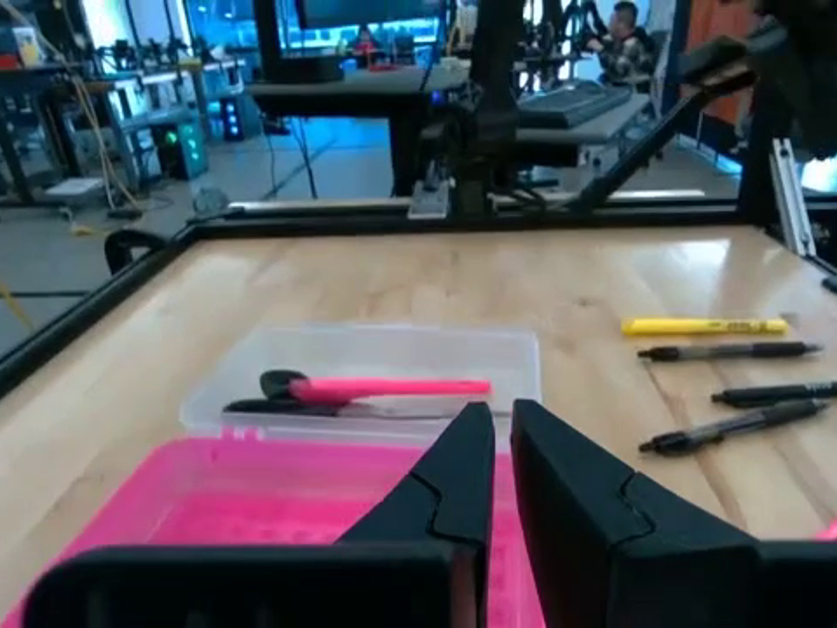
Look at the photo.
the pink pen seen at (x=396, y=391) sideways distance from gripper - 4.3 centimeters left
fingertip-to-yellow pen seen at (x=703, y=327) lateral offset - 20.5 centimeters right
